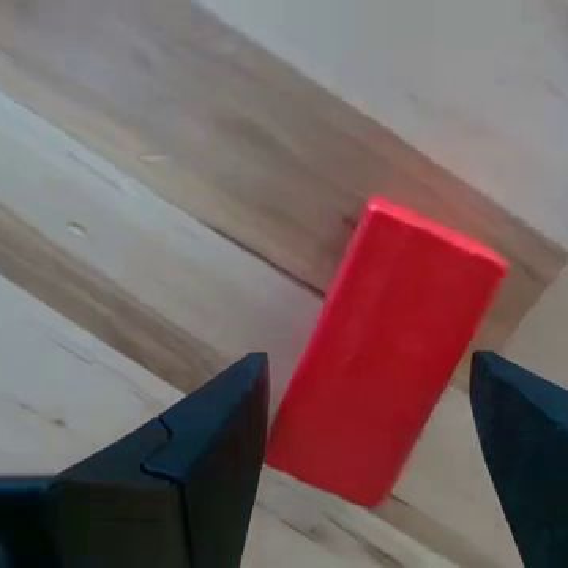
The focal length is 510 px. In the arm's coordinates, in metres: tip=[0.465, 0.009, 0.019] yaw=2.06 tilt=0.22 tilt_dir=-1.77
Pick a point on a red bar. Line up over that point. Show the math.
Red bar: pixel (388, 347)
Going straight down, the gripper lands at: (376, 373)
Gap right in the image ≈ 0.002 m
Gap up in the image ≈ 0.008 m
Image right, in the arm's axes = (cos(yaw), sin(yaw)) = (cos(2.06), sin(2.06)) = (-0.470, 0.883)
Image up, in the arm's axes = (-sin(yaw), cos(yaw)) = (-0.883, -0.470)
Move = gap right × image right + gap up × image up = 0.002 × (-0.470, 0.883) + 0.008 × (-0.883, -0.470) = (-0.008, -0.002) m
Goal = tip + move = (0.465, 0.009) + (-0.008, -0.002) = (0.457, 0.007) m
Length of the move = √((-0.008)² + (-0.002)²) = 0.008 m
Lined up before moving (within 0.02 m)? 0.008 < 0.02, so yes
